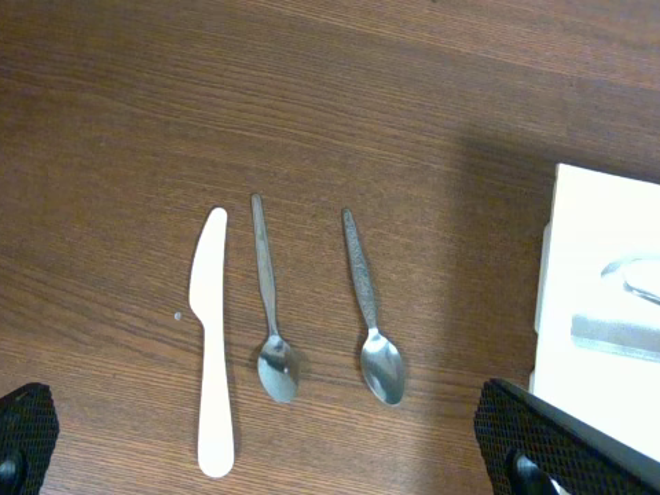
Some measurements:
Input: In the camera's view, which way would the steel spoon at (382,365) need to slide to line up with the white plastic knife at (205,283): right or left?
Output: left
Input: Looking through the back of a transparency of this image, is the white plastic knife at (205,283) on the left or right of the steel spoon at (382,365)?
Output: right
